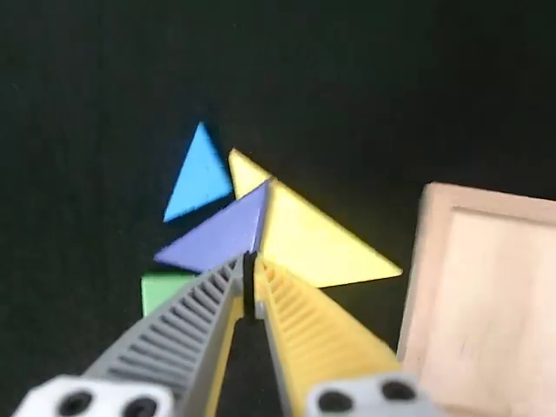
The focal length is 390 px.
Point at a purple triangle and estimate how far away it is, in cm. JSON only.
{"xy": [232, 232], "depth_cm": 17.9}
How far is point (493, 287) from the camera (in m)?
0.181
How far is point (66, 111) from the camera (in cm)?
18.2
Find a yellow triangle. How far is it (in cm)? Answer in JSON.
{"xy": [304, 241], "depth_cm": 18.0}
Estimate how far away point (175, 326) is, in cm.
9.3
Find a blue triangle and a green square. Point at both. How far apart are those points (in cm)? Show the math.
Blue triangle: at (203, 182), depth ≈ 18.0 cm
Green square: at (159, 287), depth ≈ 17.8 cm
Offset in the image plane ≈ 5.1 cm
Depth offset = 18.0 - 17.8 = 0.2 cm
Distance = sqrt(offset in the image plane^2 + depth offset^2) = sqrt(5.1^2 + 0.2^2) = 5.1 cm
